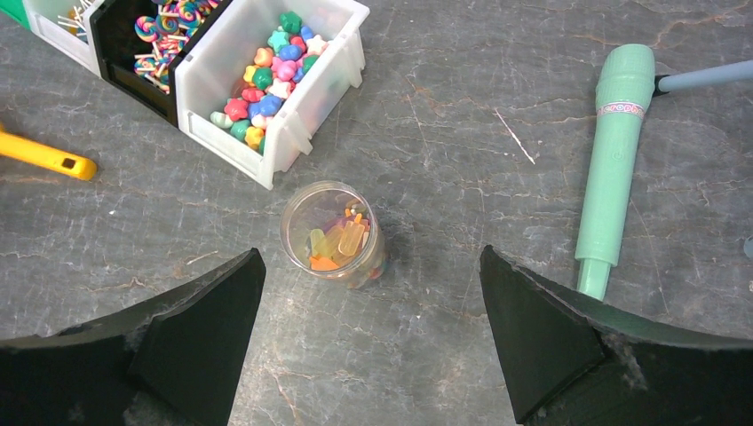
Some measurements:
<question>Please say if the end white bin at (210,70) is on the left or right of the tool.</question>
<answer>Left.</answer>
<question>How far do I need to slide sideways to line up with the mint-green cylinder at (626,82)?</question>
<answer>22.1 cm right.</answer>
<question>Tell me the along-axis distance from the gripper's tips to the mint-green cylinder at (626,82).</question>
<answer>21.7 cm.</answer>
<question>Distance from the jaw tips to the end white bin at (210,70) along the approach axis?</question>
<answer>25.6 cm.</answer>
